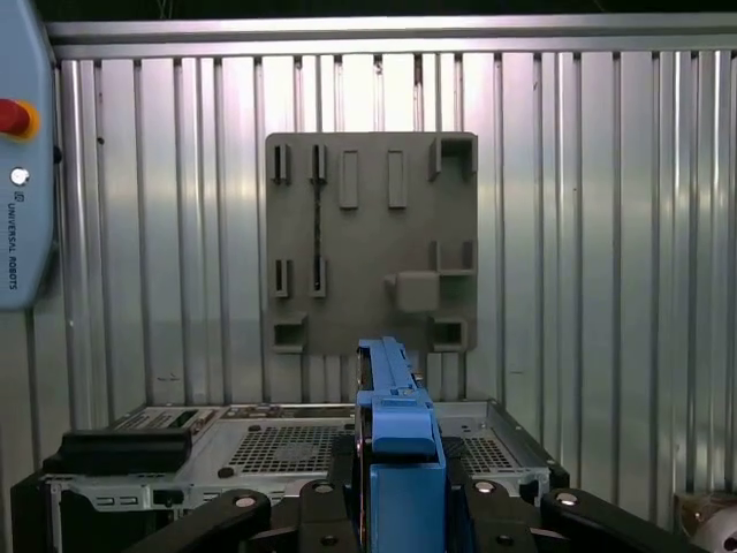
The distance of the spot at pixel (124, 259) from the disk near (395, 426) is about 418 mm.
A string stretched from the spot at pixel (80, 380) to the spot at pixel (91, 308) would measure 76 mm.
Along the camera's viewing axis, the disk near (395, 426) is 132 mm out.
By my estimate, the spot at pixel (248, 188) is 457 mm from the camera.
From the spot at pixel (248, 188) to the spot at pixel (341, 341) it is 179 mm.
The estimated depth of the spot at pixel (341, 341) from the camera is 457 mm.
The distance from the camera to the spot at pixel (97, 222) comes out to 457 mm.
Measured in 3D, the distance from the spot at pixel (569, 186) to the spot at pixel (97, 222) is 478 mm.
